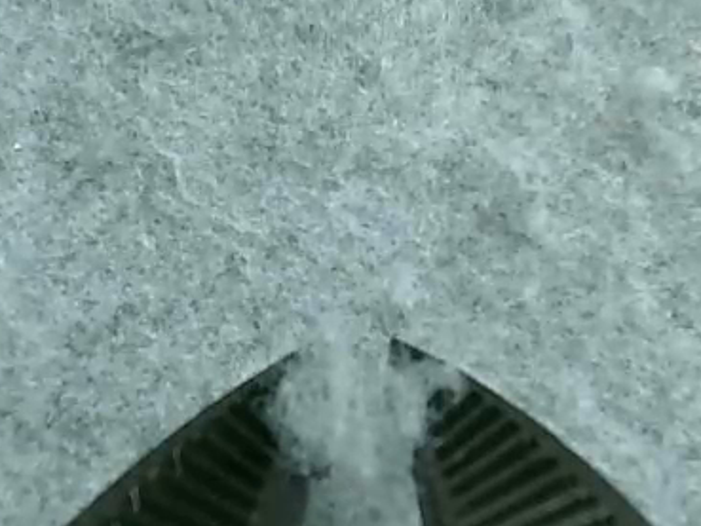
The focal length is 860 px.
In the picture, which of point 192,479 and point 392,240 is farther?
point 392,240

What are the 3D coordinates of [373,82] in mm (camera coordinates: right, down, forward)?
(4, -29, 138)

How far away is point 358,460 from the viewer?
129mm

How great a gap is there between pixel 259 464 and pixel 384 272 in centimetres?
3.8

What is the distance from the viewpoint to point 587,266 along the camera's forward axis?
0.433ft

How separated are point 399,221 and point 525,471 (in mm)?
48

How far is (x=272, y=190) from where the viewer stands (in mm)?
140

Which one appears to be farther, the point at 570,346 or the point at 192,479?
the point at 570,346

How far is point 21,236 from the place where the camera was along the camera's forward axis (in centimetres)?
14.8

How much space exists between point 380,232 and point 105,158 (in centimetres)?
4.8

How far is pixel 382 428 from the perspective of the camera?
130 mm

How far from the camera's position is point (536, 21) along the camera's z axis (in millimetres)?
134

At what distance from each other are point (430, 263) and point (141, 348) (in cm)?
5.0

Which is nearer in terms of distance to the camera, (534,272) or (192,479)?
(192,479)

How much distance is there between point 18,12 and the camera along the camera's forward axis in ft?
0.488

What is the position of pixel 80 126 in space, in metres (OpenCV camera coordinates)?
(-0.045, -0.023, 0.146)

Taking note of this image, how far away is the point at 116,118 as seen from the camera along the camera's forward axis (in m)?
0.145

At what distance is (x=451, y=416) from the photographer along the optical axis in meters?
0.118

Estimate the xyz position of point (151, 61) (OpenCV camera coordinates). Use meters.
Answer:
(-0.033, -0.034, 0.144)

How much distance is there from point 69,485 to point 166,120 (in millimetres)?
62

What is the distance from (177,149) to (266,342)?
0.035 meters
